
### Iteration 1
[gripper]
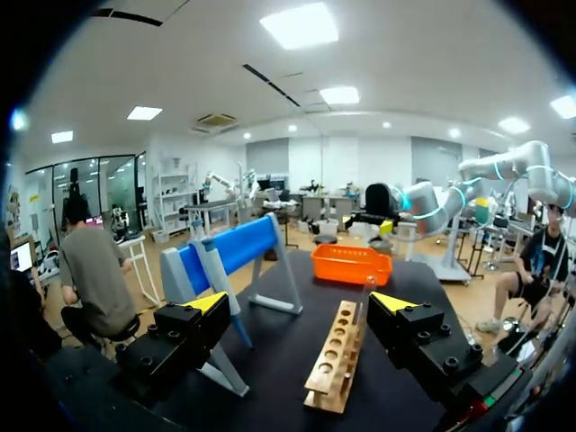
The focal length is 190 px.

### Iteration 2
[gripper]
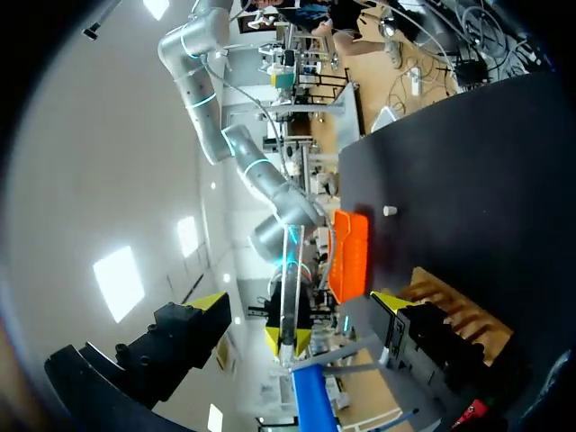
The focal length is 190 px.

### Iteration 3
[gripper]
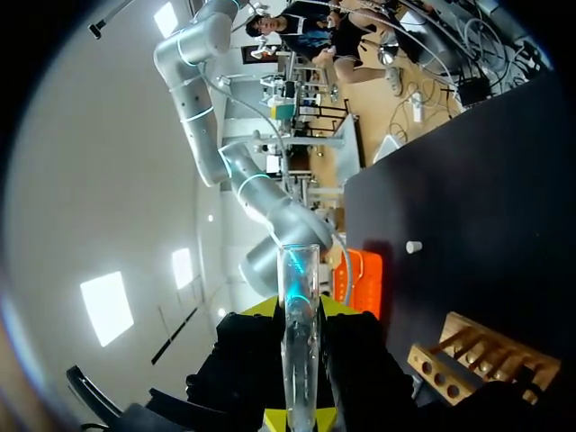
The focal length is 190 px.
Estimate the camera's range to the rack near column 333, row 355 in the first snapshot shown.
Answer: 26.1 cm
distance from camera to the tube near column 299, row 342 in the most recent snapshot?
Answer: 9.6 cm
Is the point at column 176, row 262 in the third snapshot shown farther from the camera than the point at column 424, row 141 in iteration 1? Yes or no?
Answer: No
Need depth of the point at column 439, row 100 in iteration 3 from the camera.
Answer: 76.3 cm
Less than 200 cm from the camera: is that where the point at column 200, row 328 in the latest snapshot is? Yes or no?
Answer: No
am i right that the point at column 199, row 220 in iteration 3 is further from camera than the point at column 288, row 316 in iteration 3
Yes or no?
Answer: Yes
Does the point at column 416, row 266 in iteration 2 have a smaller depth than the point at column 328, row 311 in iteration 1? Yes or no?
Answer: Yes
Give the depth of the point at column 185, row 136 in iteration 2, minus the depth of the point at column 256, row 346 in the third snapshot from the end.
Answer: 242.2 cm
